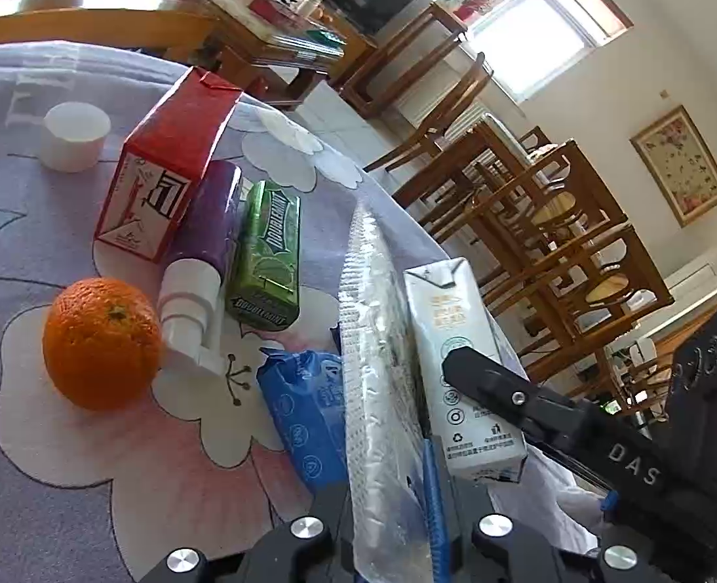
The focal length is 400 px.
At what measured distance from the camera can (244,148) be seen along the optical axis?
0.222m

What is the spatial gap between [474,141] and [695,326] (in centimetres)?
286.4

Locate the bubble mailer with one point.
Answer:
(375, 412)

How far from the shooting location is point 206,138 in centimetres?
12.7

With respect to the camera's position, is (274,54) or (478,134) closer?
(274,54)

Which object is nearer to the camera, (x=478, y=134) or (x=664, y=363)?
(x=478, y=134)

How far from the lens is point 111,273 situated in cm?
12.3

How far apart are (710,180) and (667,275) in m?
1.028

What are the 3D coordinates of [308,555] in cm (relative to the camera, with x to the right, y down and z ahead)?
(-1.1, 5.0, 6.6)

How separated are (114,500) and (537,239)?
1830 mm

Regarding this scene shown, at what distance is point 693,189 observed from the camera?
2583 millimetres

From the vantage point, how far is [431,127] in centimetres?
207.9

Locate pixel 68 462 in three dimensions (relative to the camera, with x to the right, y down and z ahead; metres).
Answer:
(-0.079, 0.041, 0.080)

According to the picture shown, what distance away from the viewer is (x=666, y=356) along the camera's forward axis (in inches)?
92.41

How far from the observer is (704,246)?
2.710 meters

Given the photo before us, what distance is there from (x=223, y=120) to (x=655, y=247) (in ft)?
12.773

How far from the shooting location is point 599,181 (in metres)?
1.358

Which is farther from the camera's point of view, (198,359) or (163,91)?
(163,91)
